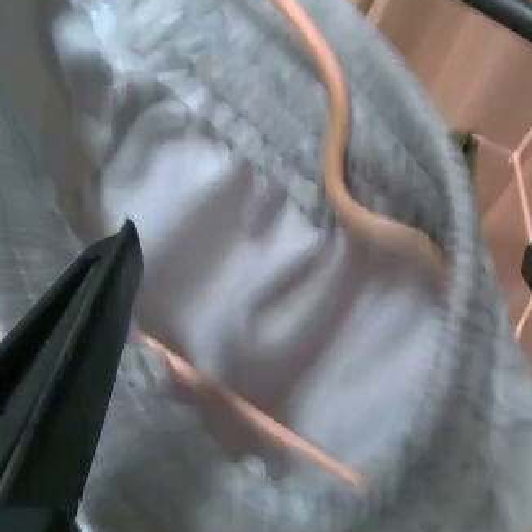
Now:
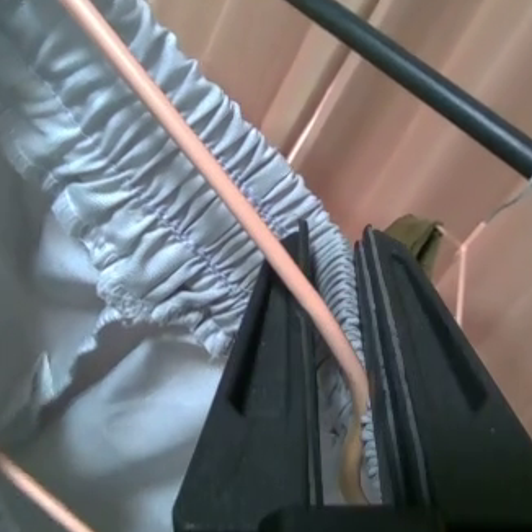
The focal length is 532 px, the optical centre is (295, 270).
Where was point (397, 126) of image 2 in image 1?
[442, 42]
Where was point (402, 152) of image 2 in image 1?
[448, 70]
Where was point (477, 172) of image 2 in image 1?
[530, 83]
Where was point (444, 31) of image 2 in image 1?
out of view
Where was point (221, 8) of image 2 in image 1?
out of view
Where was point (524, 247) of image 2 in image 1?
out of view
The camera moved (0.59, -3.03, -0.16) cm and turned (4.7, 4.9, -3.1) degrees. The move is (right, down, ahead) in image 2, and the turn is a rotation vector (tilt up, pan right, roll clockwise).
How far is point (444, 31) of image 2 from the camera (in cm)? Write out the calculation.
Same point in image 1: out of view, so can't triangulate
Depth ≈ 59.4 cm
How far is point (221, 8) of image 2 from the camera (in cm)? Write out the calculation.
Same point in image 1: out of view, so can't triangulate
Depth ≈ 73.7 cm
